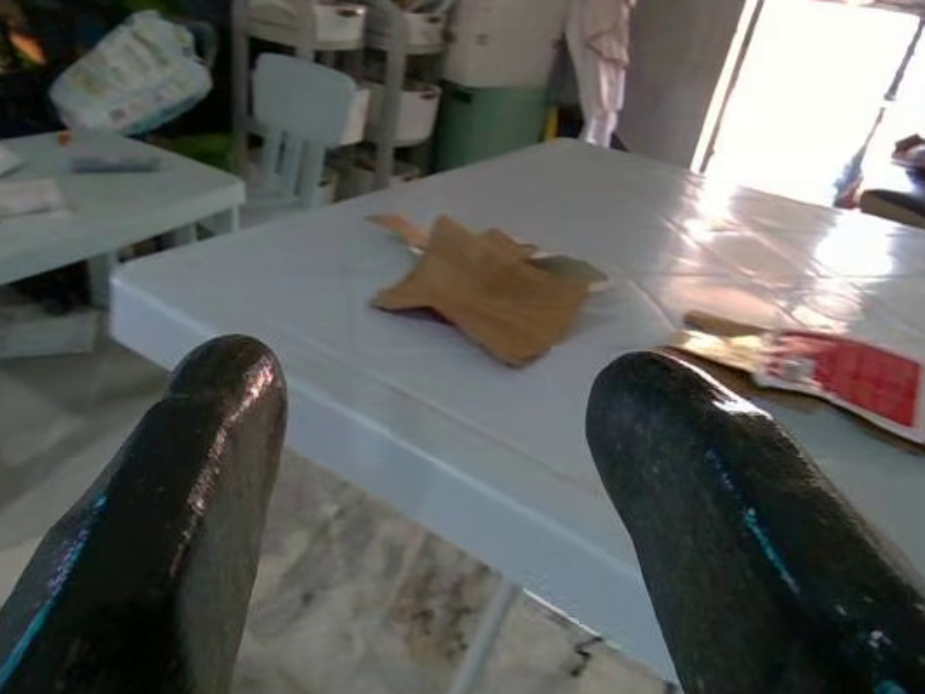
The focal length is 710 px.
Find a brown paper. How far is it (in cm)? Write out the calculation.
Position in the image: (517, 308)
Endpoints: (419, 260), (570, 326)
Size in pixels = sqrt((570 - 419)^2 + (326 - 260)^2) = 165 px
True size: about 10.6 cm
Depth = focal length * true size / size in pixels = 710 * 10.6 / 165 = 45.6 cm
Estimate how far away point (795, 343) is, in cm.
44.2
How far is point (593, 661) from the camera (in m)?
1.09
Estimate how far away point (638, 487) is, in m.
0.09
